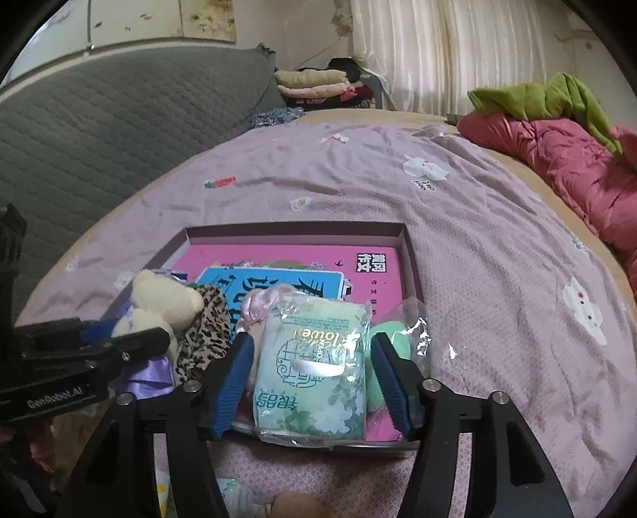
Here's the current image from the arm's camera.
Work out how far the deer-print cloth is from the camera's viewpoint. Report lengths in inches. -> not found
Which object lies further away from the lens, the shallow cardboard box at x=410, y=255 or point x=263, y=426? -> the shallow cardboard box at x=410, y=255
Looking at this photo, what's the depth of point x=114, y=270 in inches? -> approximately 11.7 in
